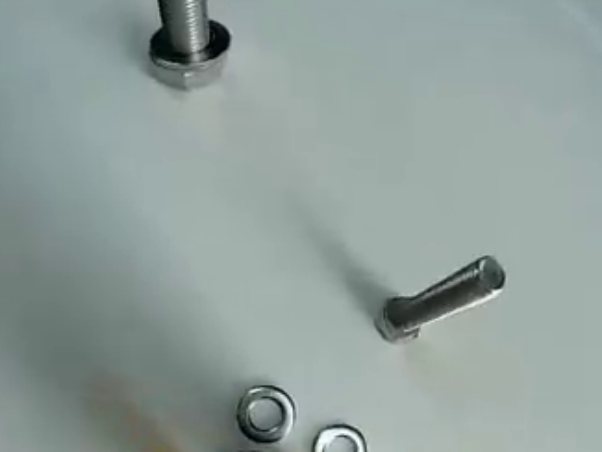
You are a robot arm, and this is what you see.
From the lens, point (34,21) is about 18.3 centimetres away.
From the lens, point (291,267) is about 14.0 centimetres away.
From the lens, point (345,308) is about 13.8 centimetres away.
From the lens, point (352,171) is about 16.1 centimetres away.
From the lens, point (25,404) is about 10.4 centimetres away.
